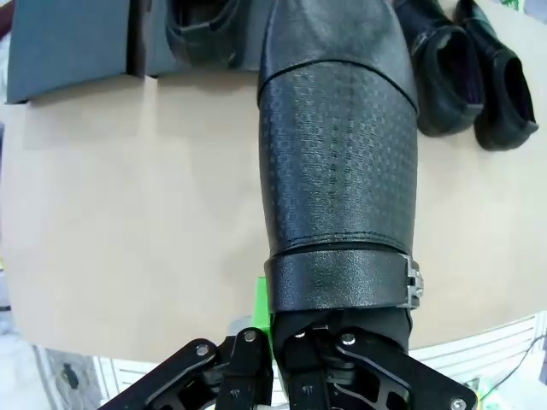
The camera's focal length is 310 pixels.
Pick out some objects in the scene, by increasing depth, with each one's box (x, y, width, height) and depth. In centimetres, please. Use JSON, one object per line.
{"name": "black leather shoe", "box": [166, 0, 76, 67], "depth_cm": 21.5}
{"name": "black leather shoe", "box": [393, 0, 92, 137], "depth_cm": 30.9}
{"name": "black leather shoe", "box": [455, 0, 83, 150], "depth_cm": 31.2}

